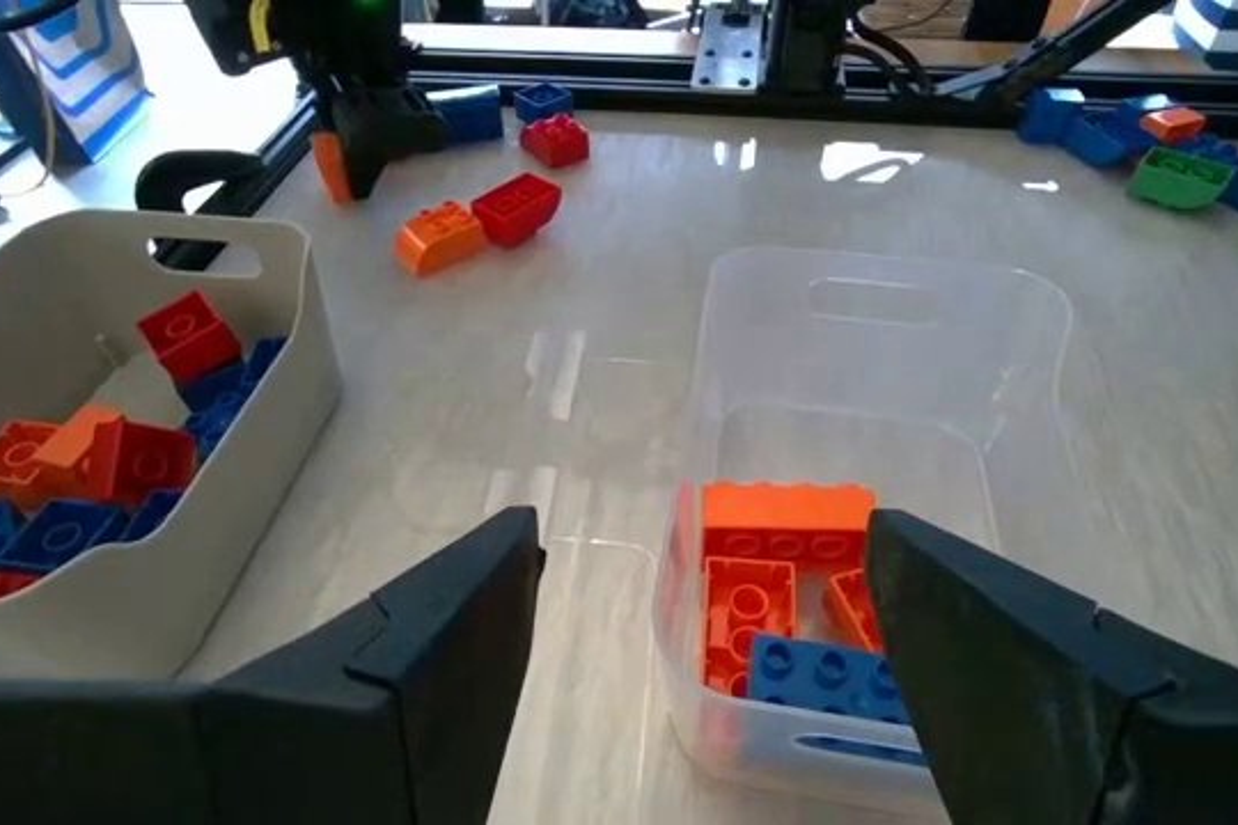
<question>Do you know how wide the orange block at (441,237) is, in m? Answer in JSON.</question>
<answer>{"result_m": 0.036}</answer>
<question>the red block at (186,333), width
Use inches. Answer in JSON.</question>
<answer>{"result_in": 1.2}</answer>
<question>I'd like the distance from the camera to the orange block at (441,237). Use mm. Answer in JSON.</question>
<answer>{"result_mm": 431}</answer>
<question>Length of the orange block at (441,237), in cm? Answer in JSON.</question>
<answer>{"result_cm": 5.2}</answer>
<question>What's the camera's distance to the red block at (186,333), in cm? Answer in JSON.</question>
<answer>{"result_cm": 33.6}</answer>
